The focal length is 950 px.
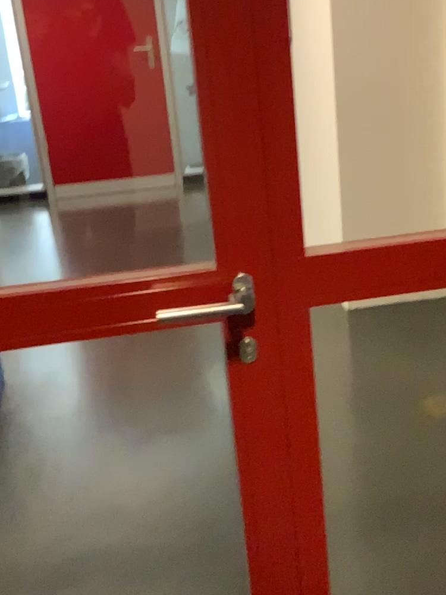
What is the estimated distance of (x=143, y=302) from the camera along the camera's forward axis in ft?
5.06

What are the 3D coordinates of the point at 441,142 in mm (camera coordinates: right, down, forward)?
(987, -701, 4270)

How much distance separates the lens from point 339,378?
3764 mm

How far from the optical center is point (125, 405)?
3763 millimetres

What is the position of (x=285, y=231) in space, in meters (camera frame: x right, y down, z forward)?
(0.10, -0.11, 1.57)

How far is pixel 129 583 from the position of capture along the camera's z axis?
2.63 meters

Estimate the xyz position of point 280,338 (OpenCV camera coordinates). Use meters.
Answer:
(0.10, 0.07, 1.61)

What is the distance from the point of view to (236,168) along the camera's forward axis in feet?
4.92

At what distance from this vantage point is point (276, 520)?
1734mm

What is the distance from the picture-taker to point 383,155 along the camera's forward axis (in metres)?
4.27

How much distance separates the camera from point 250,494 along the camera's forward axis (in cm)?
172

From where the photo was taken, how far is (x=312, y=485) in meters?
1.75
